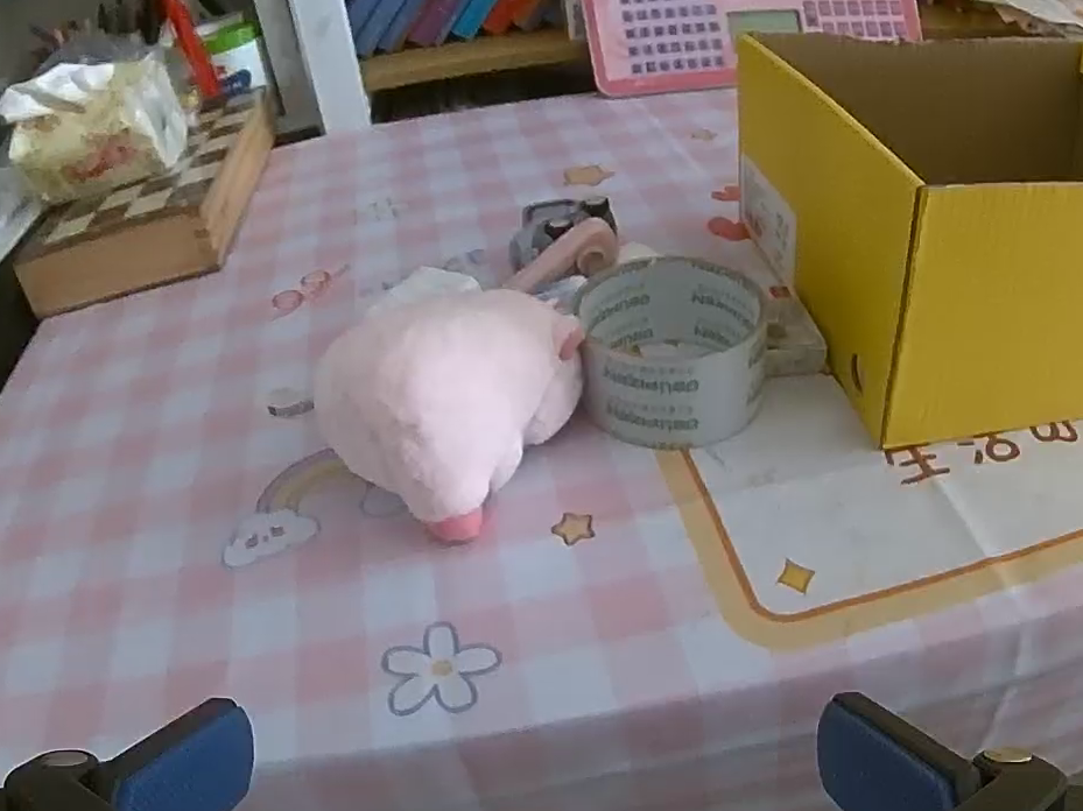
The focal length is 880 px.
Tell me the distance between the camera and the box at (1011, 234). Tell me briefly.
I'd estimate 27.7 cm.
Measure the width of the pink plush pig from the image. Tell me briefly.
Around 8.0 cm, I'd say.
